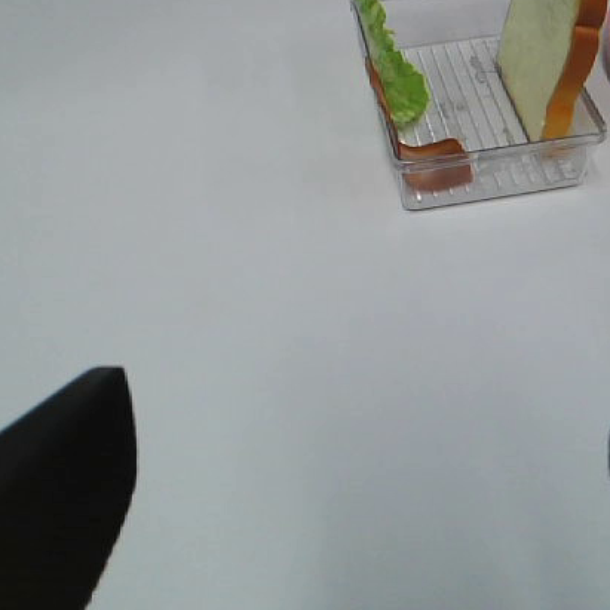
Centering the tool tip on the lettuce seen at (405, 83) calls for a sideways translation of 31 mm to the right.
The remaining forward travel before the fingers are even with the lettuce seen at (405, 83) is 432 mm.
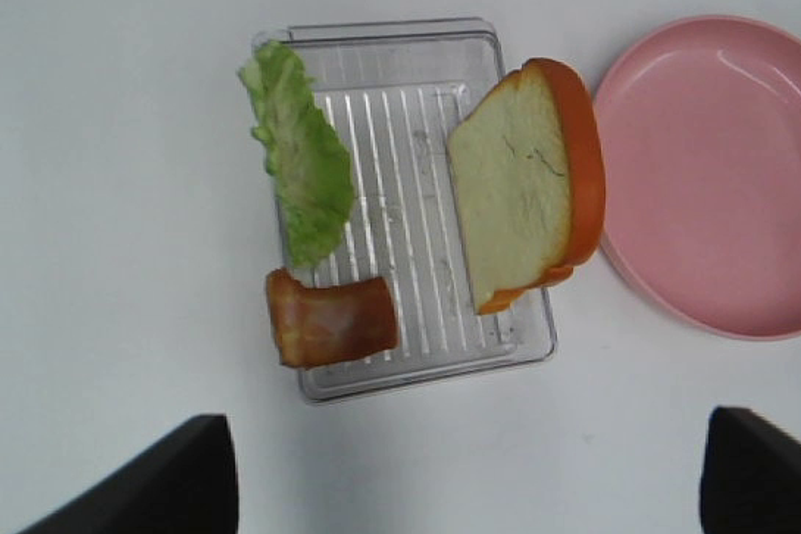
Centering the tool tip on the bacon strip seen at (338, 324) calls for a sideways translation of 67 mm to the left.
The remaining forward travel before the fingers are even with the bread seen at (526, 169) is 231 mm.
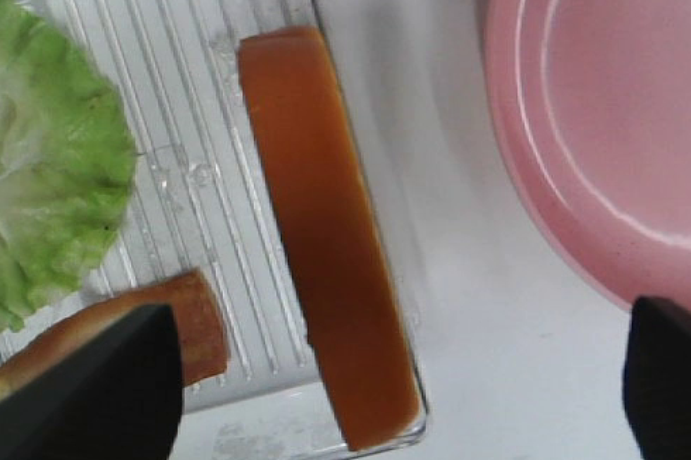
Centering the tool tip on the lettuce seen at (44, 155) calls for a sideways translation of 126 mm to the left.
The remaining forward travel before the fingers are even with the lettuce seen at (44, 155) is 138 mm.
